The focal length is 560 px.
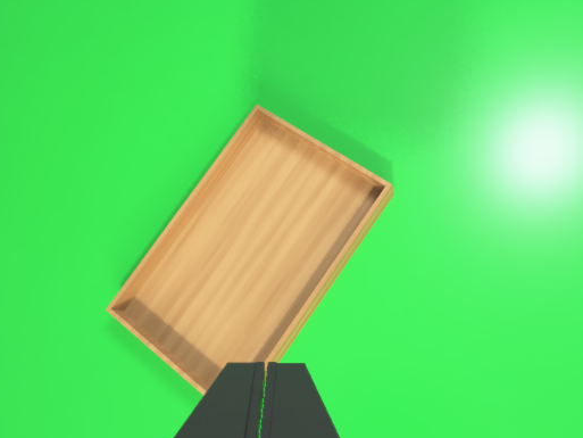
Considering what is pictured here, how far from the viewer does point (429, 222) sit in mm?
267

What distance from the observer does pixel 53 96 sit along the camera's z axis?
13.45 inches

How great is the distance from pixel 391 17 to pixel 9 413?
0.290 meters

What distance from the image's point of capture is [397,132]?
282mm

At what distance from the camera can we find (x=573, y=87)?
266 mm

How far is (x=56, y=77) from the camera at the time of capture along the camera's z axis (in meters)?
0.345

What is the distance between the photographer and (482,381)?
244 millimetres

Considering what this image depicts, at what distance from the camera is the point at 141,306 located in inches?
11.35

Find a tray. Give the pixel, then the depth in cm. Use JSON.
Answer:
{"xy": [250, 250], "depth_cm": 28.2}

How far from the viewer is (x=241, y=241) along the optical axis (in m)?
0.284

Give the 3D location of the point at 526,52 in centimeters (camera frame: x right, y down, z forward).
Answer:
(11.8, -8.4, 27.6)

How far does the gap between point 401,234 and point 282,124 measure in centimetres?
8.1

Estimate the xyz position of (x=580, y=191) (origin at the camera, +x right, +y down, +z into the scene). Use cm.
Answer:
(13.2, -1.3, 25.4)

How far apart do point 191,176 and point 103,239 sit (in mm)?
59

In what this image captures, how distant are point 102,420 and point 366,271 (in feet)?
0.490
